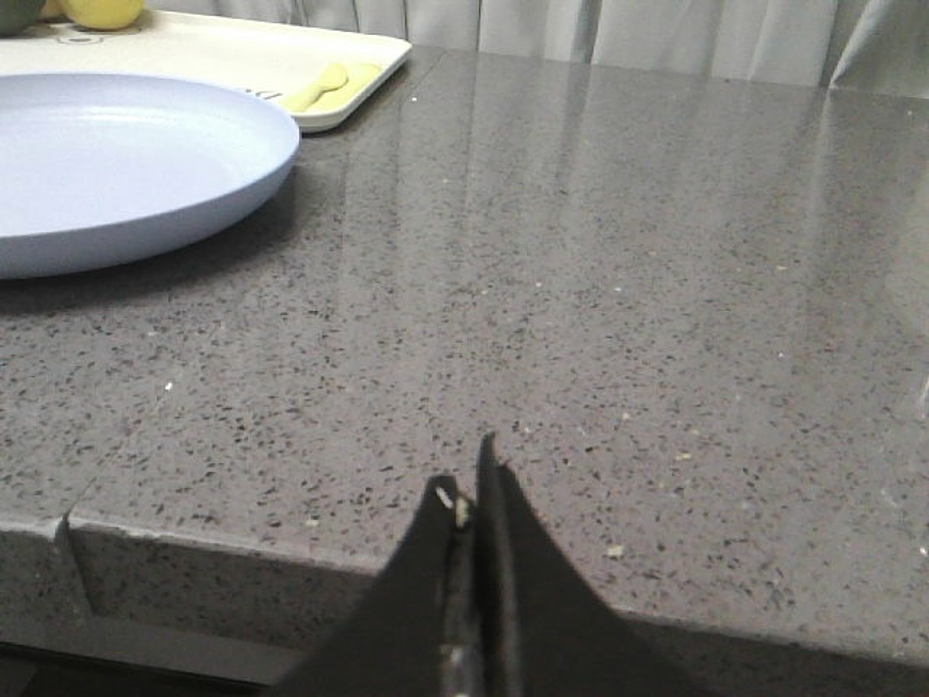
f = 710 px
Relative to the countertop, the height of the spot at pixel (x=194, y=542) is 0.0 inches.
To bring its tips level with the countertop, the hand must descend 2.2 inches.
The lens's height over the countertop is 5.7 inches.
